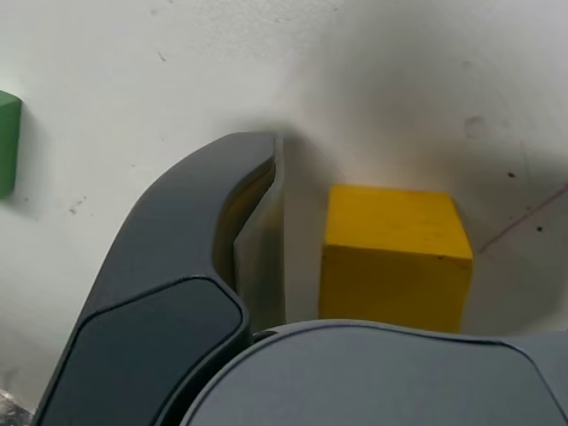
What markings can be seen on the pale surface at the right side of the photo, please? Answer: A reddish line and dark specks
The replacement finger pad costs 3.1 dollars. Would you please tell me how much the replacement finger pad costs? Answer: 3.1 dollars
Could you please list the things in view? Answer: Yellow block, green block, grey gripper, pale surface
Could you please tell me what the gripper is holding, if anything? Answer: Nothing that can be seen
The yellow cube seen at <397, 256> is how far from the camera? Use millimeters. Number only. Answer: 122
